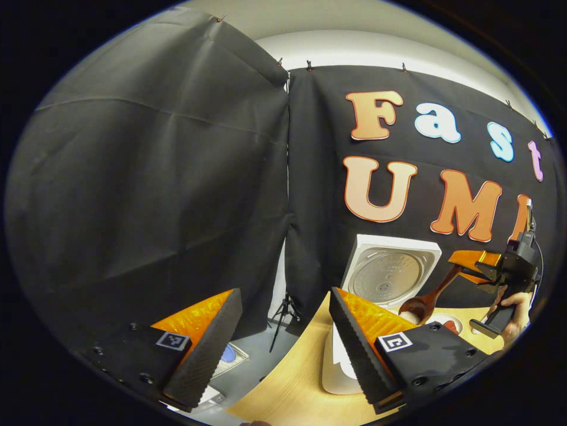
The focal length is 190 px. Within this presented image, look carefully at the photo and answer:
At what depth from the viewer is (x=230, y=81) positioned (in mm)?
478

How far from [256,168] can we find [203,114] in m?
0.320

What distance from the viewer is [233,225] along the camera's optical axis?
63.3 cm

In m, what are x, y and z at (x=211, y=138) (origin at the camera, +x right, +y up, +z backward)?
(-0.202, 0.237, -0.467)

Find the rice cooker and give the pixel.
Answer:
[388,278]

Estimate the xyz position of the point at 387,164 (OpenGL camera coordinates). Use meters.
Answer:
(0.447, 0.238, -0.697)

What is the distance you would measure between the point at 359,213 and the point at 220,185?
601 millimetres

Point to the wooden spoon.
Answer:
(427, 299)

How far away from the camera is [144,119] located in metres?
0.263

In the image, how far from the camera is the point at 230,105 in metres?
0.515

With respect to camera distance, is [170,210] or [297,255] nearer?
[170,210]

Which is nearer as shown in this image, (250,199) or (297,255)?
(250,199)

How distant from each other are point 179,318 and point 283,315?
54.65 inches

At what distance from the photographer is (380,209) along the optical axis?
29.31 inches

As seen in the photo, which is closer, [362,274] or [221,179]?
[362,274]

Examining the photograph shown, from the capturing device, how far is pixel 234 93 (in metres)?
0.519

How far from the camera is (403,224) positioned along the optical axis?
0.695 meters

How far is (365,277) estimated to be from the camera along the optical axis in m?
0.419

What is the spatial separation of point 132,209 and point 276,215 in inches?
26.77
